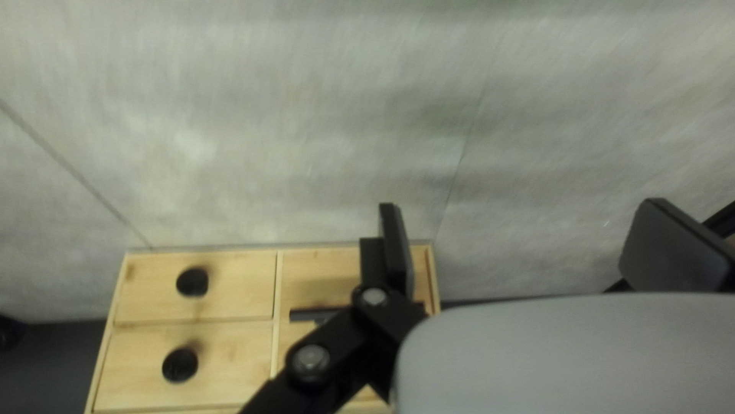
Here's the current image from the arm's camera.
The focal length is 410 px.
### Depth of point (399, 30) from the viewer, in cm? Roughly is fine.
It's 23 centimeters away.

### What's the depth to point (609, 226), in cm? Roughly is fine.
Roughly 45 centimeters.

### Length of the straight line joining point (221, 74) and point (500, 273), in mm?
They're about 455 millimeters apart.

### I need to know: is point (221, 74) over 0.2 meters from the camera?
yes

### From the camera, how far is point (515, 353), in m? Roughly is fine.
I'd say 0.07 meters.

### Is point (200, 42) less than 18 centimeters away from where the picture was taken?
no

